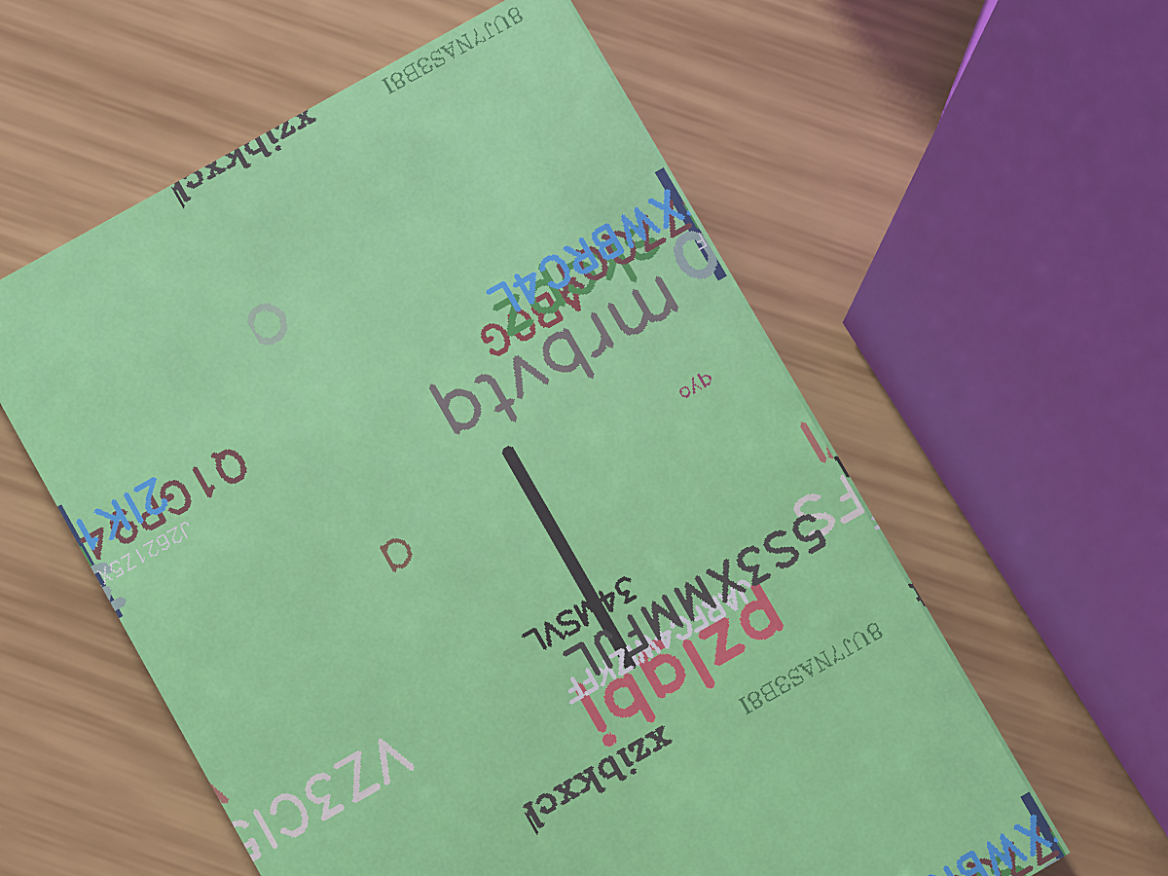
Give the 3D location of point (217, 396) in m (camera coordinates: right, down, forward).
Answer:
(-0.071, -0.008, 0.614)

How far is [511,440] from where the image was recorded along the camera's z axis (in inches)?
24.14

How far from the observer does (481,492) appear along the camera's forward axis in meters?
0.612

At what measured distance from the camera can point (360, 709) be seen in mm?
606

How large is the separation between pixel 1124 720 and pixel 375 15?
0.665ft

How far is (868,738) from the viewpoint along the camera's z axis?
606 millimetres

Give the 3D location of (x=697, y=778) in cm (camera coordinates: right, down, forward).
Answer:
(2.2, 6.5, 60.5)

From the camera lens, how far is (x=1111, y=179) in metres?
0.391

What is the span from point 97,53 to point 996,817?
23.2 cm

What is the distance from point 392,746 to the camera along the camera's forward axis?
60.5 centimetres

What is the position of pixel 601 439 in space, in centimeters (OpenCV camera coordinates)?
(0.3, 0.0, 61.3)

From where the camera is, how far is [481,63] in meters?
0.623

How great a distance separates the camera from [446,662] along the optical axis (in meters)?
0.607

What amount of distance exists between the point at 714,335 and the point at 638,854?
10.1 cm

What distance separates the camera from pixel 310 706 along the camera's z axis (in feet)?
1.989

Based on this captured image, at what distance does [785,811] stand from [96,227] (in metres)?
0.174

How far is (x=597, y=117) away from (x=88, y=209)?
0.337 feet

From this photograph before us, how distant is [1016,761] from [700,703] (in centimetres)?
6.1
